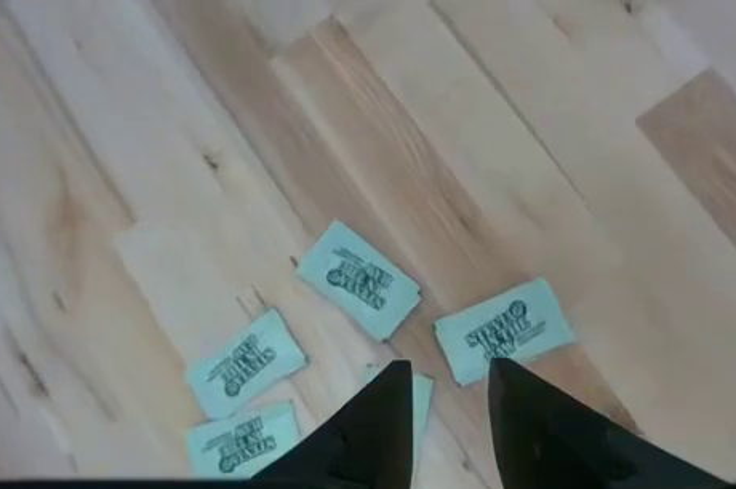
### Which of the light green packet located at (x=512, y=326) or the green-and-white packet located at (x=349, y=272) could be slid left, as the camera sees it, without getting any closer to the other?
the green-and-white packet

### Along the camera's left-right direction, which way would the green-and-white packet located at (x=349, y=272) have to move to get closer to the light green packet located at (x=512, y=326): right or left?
right

